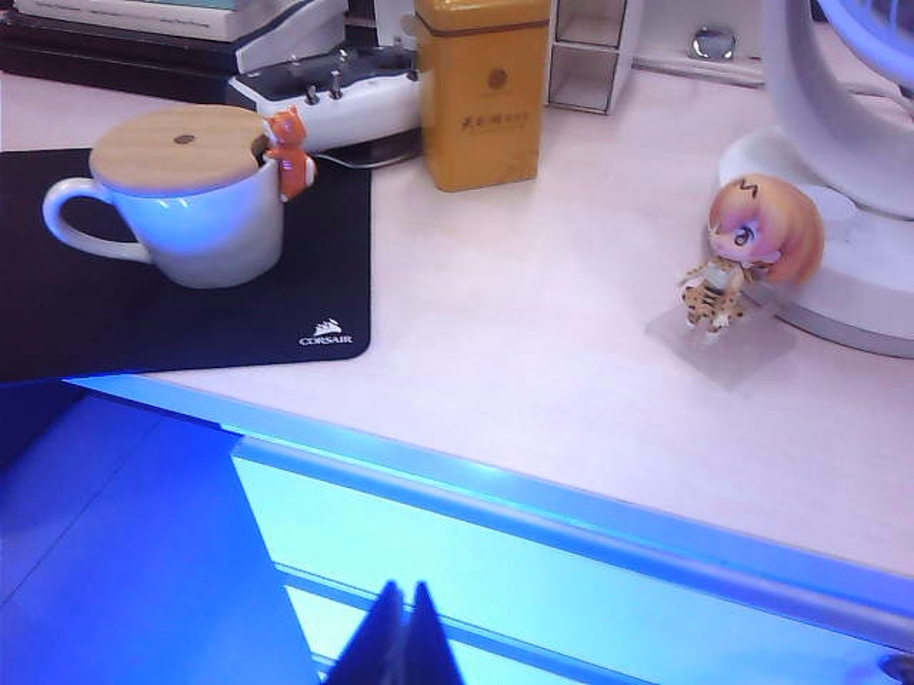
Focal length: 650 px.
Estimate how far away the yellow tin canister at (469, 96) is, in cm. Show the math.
True span ≈ 8.9 cm
Endpoints: (422, 96), (544, 96)
Span in pixels = 544 - 422 = 122 px
Depth = focal length · true span / span in pixels = 650 · 8.9 / 122 = 47.4 cm
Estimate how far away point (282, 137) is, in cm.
36.9
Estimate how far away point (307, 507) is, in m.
0.40
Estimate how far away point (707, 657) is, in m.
0.36
